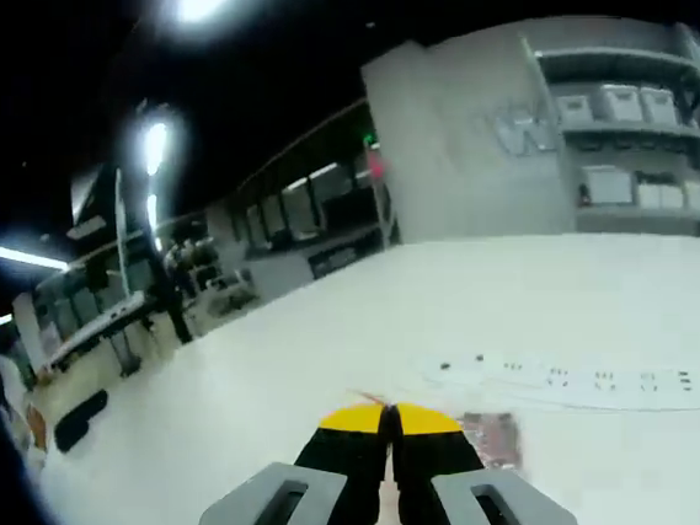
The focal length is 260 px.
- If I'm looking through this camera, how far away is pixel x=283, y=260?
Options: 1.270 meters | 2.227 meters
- 2.227 meters
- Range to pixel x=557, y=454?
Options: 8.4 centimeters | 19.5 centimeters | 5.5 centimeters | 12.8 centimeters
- 8.4 centimeters
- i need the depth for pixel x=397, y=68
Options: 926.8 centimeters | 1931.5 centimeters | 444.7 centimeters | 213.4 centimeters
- 213.4 centimeters
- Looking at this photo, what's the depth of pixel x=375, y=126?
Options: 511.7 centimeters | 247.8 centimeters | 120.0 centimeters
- 247.8 centimeters
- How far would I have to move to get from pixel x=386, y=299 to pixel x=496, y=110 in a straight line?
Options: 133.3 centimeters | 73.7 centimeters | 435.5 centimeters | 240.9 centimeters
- 240.9 centimeters
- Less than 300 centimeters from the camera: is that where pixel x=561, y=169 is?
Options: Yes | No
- Yes
